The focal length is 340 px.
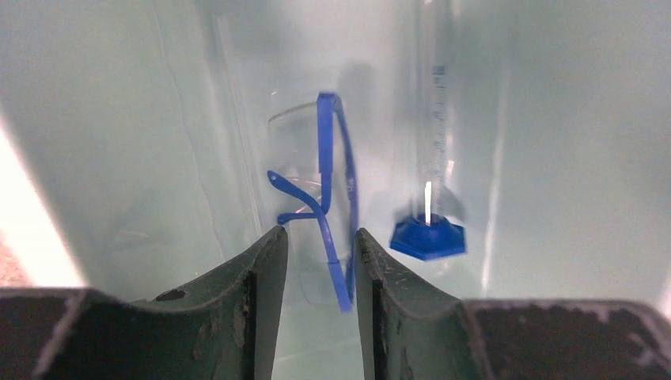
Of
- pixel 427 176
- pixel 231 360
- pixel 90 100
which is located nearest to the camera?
pixel 231 360

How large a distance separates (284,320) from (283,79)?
187 millimetres

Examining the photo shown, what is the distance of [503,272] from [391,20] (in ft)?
0.58

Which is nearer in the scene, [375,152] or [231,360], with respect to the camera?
[231,360]

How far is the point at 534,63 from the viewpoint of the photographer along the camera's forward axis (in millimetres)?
171

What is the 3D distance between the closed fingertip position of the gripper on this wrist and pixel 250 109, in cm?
10.1

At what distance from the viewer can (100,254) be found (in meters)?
0.23

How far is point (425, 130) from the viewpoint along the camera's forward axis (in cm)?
23.4

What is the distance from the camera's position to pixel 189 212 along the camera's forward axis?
0.23 m

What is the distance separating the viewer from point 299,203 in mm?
239

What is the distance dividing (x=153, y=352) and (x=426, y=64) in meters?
0.21

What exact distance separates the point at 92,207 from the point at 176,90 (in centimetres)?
9.4

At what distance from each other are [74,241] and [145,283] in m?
0.05

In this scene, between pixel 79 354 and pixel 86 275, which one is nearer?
pixel 79 354

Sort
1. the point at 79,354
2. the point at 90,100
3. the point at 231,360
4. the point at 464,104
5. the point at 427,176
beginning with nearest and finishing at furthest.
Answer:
the point at 79,354
the point at 231,360
the point at 90,100
the point at 464,104
the point at 427,176

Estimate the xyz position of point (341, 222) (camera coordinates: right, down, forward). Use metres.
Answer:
(0.005, 0.023, 0.252)

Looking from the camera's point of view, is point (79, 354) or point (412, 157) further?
point (412, 157)

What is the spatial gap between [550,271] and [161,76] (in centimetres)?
24.5

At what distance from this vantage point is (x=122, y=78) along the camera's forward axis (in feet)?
0.62

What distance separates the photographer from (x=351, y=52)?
0.21 meters

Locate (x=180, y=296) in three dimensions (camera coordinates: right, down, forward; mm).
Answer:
(-33, 23, 74)

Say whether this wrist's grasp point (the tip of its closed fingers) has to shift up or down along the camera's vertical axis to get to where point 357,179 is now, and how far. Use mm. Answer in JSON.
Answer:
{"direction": "up", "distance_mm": 26}

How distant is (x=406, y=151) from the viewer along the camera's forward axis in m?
0.24

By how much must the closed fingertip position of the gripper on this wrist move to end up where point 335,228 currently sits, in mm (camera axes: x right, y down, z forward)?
(7, 9, 105)

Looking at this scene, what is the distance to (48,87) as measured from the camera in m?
0.18

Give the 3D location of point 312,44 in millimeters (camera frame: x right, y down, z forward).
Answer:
(-13, -87, 201)

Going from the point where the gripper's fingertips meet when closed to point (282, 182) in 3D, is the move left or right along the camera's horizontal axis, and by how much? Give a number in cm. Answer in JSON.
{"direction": "left", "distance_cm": 2.9}
